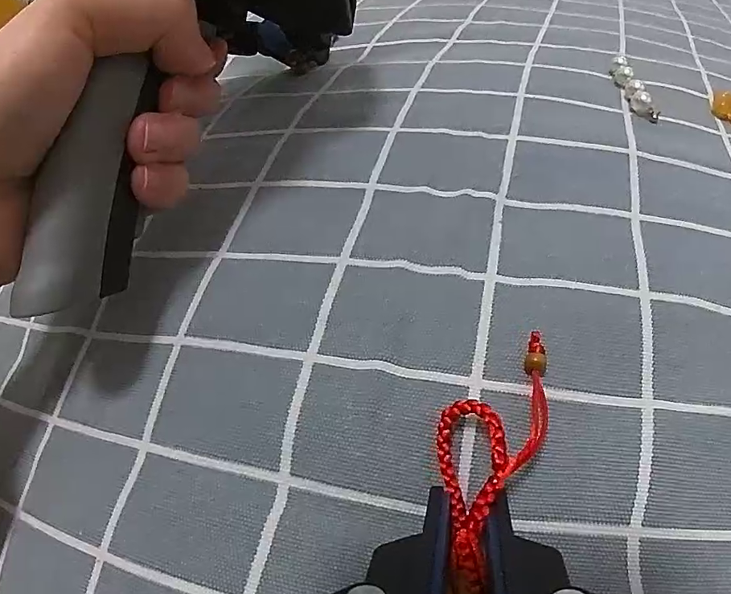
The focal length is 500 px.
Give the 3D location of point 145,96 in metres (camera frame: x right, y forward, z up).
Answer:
(-0.075, 0.143, 0.067)

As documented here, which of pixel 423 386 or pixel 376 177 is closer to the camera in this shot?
pixel 423 386

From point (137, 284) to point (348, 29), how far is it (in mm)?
149

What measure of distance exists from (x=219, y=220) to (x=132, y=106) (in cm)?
6.4

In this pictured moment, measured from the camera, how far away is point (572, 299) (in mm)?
140

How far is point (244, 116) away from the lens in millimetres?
239

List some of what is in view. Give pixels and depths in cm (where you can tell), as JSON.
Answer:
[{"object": "small gold bead", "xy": [536, 362], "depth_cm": 12.7}, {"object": "red braided cord bracelet", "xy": [472, 439]}]

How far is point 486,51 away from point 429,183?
0.124m

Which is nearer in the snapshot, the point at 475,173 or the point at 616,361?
the point at 616,361

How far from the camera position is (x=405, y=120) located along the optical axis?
0.208 m

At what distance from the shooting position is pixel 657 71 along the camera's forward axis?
8.65 inches

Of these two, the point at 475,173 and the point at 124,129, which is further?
the point at 475,173

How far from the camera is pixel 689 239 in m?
0.145

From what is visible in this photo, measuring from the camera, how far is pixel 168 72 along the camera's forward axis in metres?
0.147

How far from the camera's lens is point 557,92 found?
0.210 m

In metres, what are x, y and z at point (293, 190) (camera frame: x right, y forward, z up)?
(-0.029, 0.192, 0.042)

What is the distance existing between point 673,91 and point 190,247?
0.238 m

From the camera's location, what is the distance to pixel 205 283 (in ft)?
0.566
